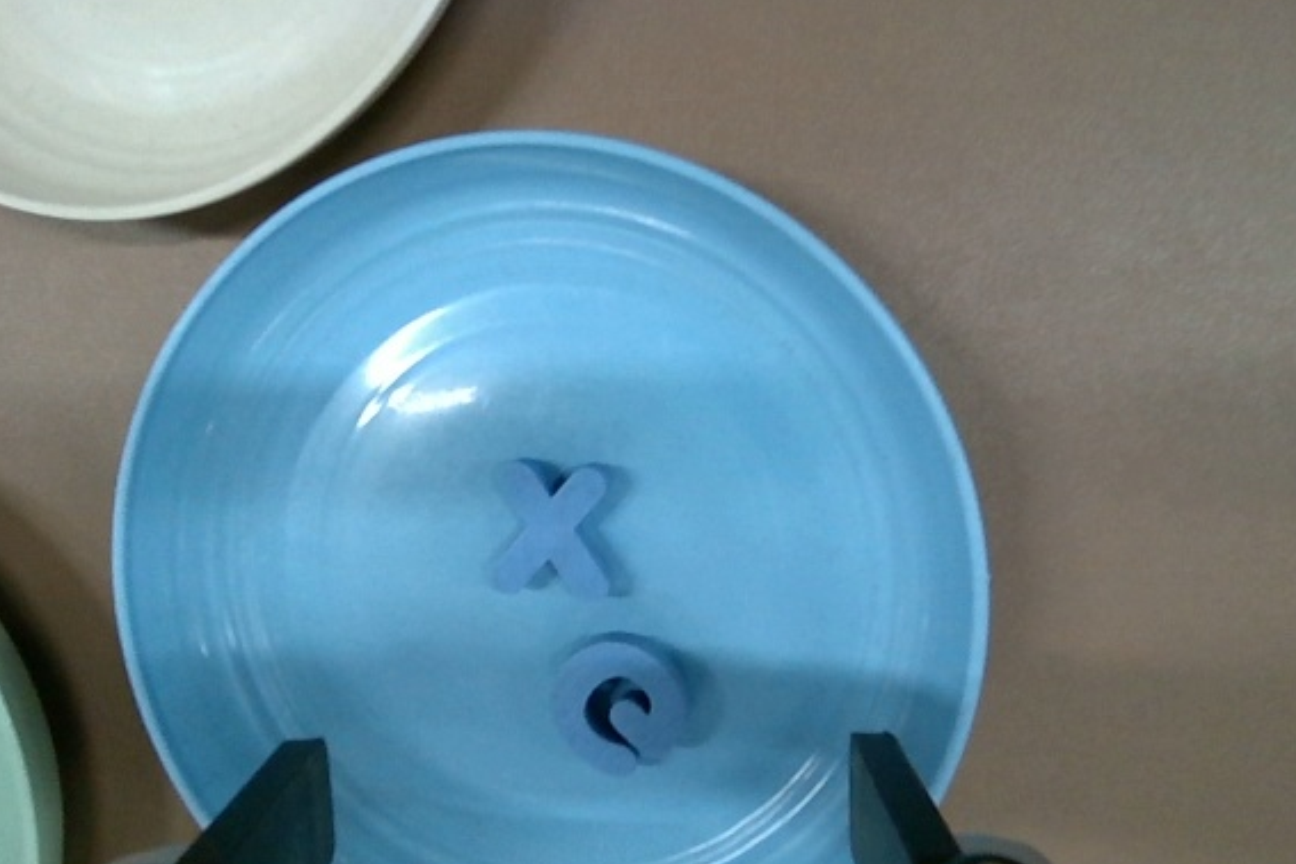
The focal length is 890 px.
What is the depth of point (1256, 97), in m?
0.180
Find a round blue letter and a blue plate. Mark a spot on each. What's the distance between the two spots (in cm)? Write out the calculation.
Round blue letter: pixel (627, 705), depth: about 20.5 cm
Blue plate: pixel (259, 563), depth: about 21.7 cm
Difference in the image plane: about 9.6 cm
Depth difference = 21.7 - 20.5 = 1.2 cm
Distance = sqrt(difference in the image plane^2 + depth difference^2) = sqrt(9.6^2 + 1.2^2) = 9.7 cm
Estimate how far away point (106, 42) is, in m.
0.219
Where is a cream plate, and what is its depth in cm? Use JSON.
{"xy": [168, 12], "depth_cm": 21.6}
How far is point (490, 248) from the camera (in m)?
0.200
